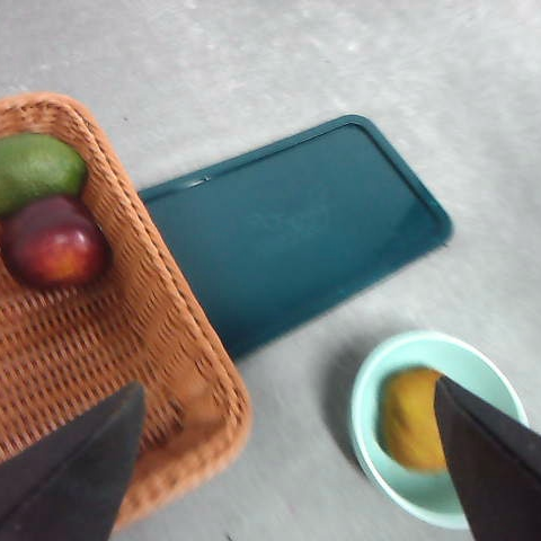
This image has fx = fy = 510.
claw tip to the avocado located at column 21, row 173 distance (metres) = 0.295
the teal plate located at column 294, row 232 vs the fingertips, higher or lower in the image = higher
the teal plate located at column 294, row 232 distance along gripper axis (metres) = 0.314
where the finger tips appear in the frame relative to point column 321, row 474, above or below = above
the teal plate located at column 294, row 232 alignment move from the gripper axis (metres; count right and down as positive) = [0.002, 0.050]
